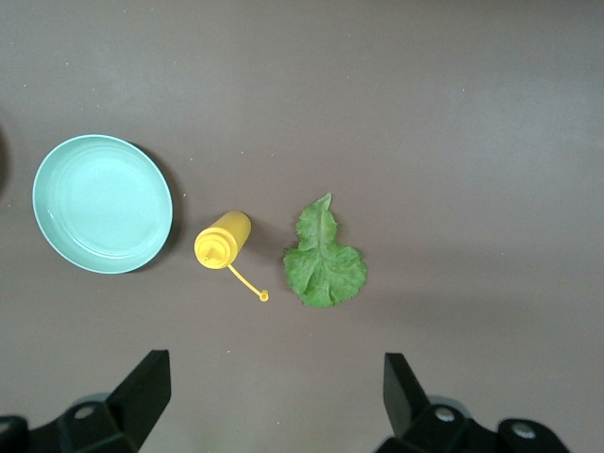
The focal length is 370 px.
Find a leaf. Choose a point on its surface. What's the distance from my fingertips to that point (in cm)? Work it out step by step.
Where the fingertips would meet: pixel (280, 361), depth ~ 16.4 cm
Leaf: pixel (325, 254), depth ~ 53.1 cm
Forward = object depth - fingertip depth = 53.1 - 16.4 = 36.7 cm
Right of the fingertips ~ 4.1 cm
Down from the fingertips ~ -2.2 cm
Total distance = sqrt(forward**2 + right**2 + down**2) = sqrt(36.7**2 + 4.1**2 + (-2.2)**2) = 37.0 cm
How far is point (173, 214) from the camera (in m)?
0.539
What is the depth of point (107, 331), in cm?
57.9
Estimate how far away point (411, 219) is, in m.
0.535
